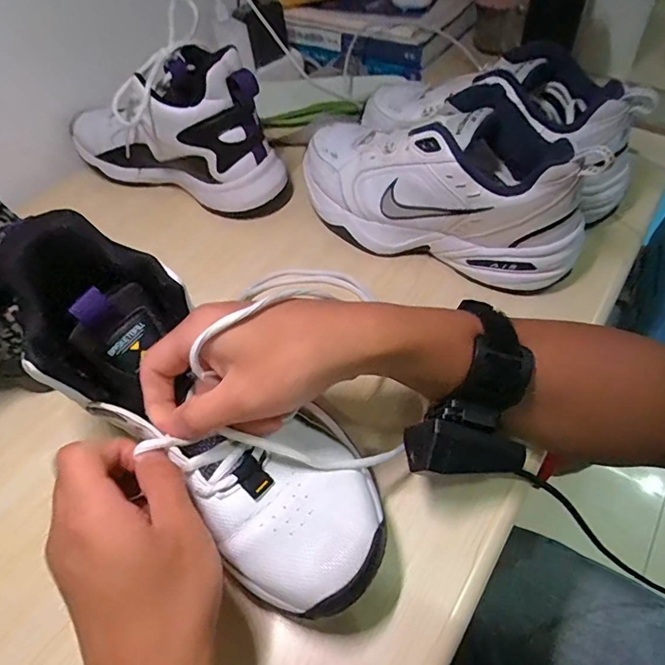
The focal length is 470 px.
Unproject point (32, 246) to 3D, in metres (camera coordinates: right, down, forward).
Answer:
(-0.174, -0.049, 0.282)

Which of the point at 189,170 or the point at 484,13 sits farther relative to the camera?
the point at 484,13

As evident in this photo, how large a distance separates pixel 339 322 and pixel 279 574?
0.133 metres

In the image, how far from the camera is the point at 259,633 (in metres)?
0.264

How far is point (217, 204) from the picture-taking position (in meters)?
0.505

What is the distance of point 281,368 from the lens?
0.239 m

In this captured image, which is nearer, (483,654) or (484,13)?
(483,654)

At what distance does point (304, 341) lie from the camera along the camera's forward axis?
24.3 centimetres

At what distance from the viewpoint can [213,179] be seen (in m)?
0.482

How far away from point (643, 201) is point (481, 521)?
13.70 inches

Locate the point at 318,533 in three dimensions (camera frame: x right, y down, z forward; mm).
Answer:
(-7, 107, 247)

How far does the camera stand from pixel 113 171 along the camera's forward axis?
21.79 inches

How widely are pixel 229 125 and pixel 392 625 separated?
41.6 centimetres

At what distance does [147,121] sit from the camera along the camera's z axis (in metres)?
0.455

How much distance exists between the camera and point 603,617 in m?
0.425

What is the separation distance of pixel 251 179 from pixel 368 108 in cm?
15.5

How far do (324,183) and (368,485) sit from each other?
301mm

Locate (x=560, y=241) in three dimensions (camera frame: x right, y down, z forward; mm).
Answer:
(177, -70, 368)

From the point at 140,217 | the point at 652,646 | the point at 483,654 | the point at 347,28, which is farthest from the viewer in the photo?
the point at 347,28

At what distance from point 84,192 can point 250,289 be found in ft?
0.966

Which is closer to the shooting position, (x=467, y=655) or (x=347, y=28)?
(x=467, y=655)

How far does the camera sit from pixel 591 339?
0.291 m

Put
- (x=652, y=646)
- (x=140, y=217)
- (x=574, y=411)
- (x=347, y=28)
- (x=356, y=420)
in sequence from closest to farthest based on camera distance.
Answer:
1. (x=574, y=411)
2. (x=356, y=420)
3. (x=652, y=646)
4. (x=140, y=217)
5. (x=347, y=28)
